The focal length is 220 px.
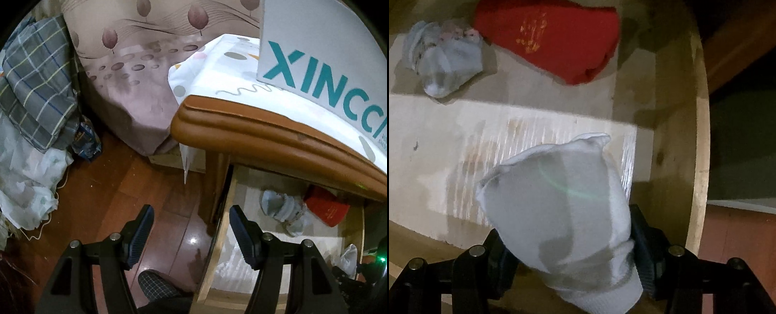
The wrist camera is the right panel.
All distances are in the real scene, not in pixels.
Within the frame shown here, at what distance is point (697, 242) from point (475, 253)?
0.104 m

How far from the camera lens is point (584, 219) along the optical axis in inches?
3.32

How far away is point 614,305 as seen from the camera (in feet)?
0.279

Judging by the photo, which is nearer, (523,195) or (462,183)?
(523,195)

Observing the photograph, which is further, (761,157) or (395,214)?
(761,157)

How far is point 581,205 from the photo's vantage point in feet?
0.279

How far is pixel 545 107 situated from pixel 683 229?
0.129m

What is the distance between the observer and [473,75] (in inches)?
6.43

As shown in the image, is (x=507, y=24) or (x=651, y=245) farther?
(x=507, y=24)

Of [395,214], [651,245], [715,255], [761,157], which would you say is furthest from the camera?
[715,255]

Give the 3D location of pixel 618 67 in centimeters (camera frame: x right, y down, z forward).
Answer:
(3.1, -7.8, 17.8)

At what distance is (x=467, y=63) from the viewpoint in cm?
15.9

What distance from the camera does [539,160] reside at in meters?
0.087

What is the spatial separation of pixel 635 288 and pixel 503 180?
0.258 feet

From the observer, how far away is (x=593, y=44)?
14.7 cm

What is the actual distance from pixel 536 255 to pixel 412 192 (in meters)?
0.143

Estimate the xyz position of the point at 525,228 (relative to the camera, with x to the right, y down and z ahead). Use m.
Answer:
(-0.022, 0.028, 0.080)

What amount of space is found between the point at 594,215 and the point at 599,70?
0.130 metres

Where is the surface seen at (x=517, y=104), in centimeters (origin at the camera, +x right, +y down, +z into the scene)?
(-5.1, -4.2, 16.4)

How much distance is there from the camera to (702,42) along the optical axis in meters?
0.117

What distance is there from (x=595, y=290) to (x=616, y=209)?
38mm

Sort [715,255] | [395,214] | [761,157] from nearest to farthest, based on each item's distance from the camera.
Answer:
[395,214] < [761,157] < [715,255]

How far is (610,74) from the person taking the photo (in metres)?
0.177
